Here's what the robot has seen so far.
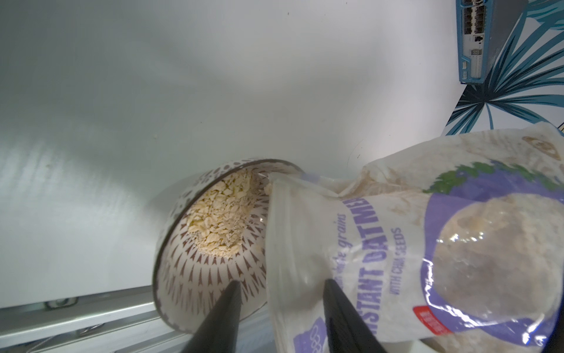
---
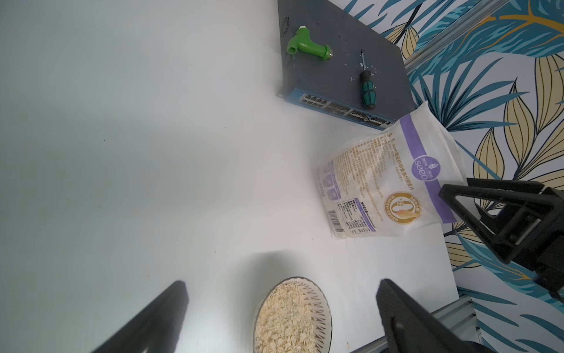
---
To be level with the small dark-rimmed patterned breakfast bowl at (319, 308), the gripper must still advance 4.2 inches.
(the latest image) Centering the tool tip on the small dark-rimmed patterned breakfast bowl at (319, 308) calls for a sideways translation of 2.1 inches right.
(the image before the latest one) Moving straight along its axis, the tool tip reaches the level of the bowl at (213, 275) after 1.6 inches.
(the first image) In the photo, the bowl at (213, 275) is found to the left of the gripper.
